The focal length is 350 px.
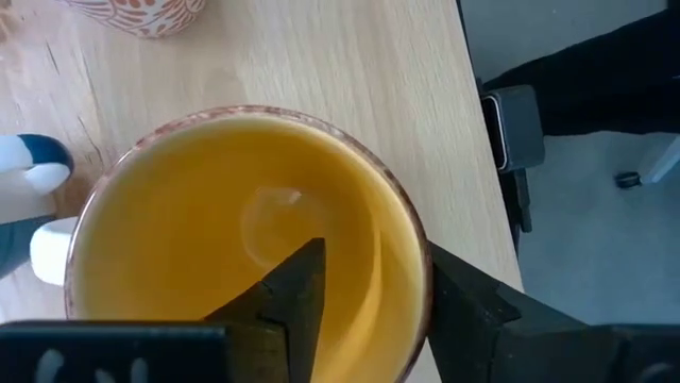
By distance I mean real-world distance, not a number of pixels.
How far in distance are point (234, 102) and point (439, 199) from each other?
0.125m

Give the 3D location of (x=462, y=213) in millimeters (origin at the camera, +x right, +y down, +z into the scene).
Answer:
(70, 11, 200)

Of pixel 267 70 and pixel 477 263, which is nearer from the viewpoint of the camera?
pixel 267 70

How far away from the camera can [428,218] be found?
0.198 metres

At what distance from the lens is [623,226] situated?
114.5 cm

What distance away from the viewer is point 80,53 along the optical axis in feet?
0.696

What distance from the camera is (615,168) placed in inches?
44.51

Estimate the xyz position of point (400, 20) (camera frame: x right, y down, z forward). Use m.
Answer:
(0.032, -0.096, 0.189)

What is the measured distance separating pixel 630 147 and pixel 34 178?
1.478m

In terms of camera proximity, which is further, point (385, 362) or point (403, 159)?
point (403, 159)

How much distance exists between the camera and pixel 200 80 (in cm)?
17.9

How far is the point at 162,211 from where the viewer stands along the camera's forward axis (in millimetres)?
100

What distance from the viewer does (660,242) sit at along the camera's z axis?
116.3 centimetres

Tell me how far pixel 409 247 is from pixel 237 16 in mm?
159

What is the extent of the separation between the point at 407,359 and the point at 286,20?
0.171m

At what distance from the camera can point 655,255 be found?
116.4cm

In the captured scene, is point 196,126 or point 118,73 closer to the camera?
point 196,126

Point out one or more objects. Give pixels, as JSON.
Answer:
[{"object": "yellow-lined mug", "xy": [191, 234]}]
